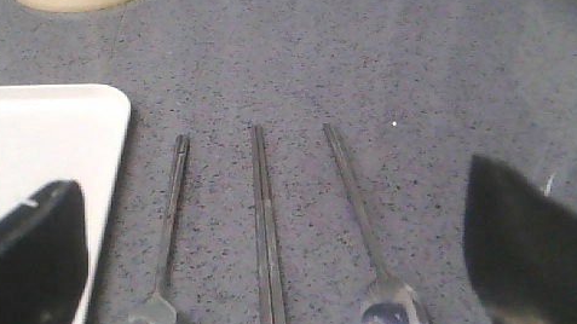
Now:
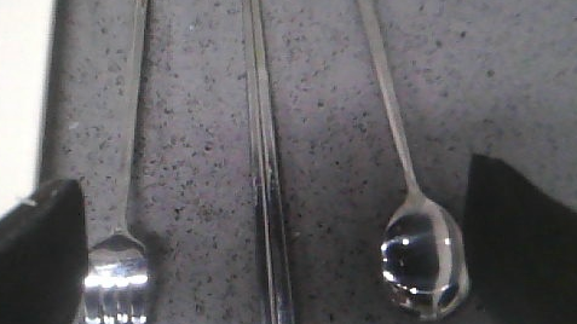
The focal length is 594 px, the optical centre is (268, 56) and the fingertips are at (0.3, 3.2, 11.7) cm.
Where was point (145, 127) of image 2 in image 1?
[177, 239]
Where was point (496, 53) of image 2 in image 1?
[441, 194]
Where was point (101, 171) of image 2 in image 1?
[142, 268]
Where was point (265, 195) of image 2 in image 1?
[268, 279]
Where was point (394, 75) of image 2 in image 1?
[366, 207]
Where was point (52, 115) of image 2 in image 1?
[109, 231]
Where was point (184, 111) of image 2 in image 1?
[207, 229]
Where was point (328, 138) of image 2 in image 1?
[317, 247]
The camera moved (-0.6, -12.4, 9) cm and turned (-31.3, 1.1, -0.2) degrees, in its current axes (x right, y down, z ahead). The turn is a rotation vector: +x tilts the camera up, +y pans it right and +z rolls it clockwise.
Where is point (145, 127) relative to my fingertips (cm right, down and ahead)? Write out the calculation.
Same point in image 1: (177, 239)
Lens distortion: small
With the camera's turn undone = (177, 239) rotated by (31.3, -1.1, 0.2) degrees = (166, -94)
Shift in y = -94 - 127 = -221 px
Pixels from centre = -94 - 56 = -150 px
Depth = (focal length · move down - pixels from centre · move ahead) / shift = (594 · (-12.4) - (-150) · 9) / (-221) = (-7365.6 - (-1350)) / (-221) = -6015.6 / (-221) = 27.2 cm
Right of the camera = (x - centre x) · depth / focal length = (145 - 268) · 27.2 / 594 = -5.6 cm
Down from the camera = (y - centre y) · depth / focal length = (127 - 56) · 27.2 / 594 = 3.3 cm
From the fingertips = (right, down, depth) - fingertips = (-5.6, 3.3, 27.2) - (0.3, 3.2, 11.7) = (-5.9, 0.1, 15.5) cm
Would the fingertips close on that exact spot? no
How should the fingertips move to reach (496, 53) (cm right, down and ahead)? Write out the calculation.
Same point in image 1: (441, 194)
Lens distortion: small
With the camera's turn undone = (441, 194) rotated by (31.3, -1.1, 0.2) degrees = (433, -139)
Shift in y = -139 - 53 = -192 px
Pixels from centre = -139 - 56 = -195 px
Depth = (focal length · move down - pixels from centre · move ahead) / shift = (594 · (-12.4) - (-195) · 9) / (-192) = (-7365.6 - (-1755)) / (-192) = -5610.6 / (-192) = 29.2 cm
Right of the camera = (x - centre x) · depth / focal length = (496 - 268) · 29.2 / 594 = 11.2 cm
Down from the camera = (y - centre y) · depth / focal length = (53 - 56) · 29.2 / 594 = -0.1 cm
From the fingertips = (right, down, depth) - fingertips = (11.2, -0.1, 29.2) - (0.3, 3.2, 11.7) = (10.9, -3.3, 17.5) cm
Would the fingertips close on that exact spot? no
